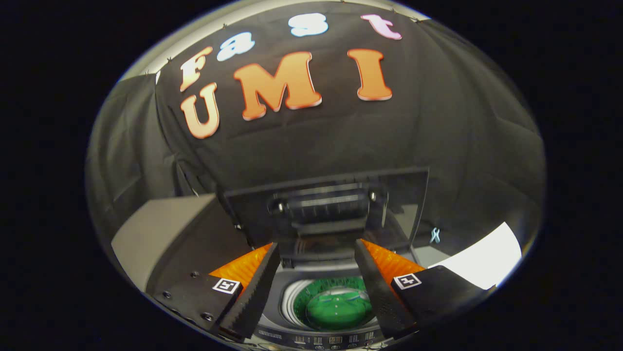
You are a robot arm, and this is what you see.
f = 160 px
1. Between the surface at (220, 159) and the surface at (231, 129), which is at greater depth?
the surface at (220, 159)
2. So which is further, the surface at (204, 199) or the surface at (268, 121)?
the surface at (268, 121)
3. the depth at the surface at (372, 102) (cm)?
58.3 cm
4. How far into the scene is the surface at (259, 190), counting from the camera (cm)?
26.7 cm
5. What's the range from the camera to the surface at (234, 146) (cm)?
78.7 cm
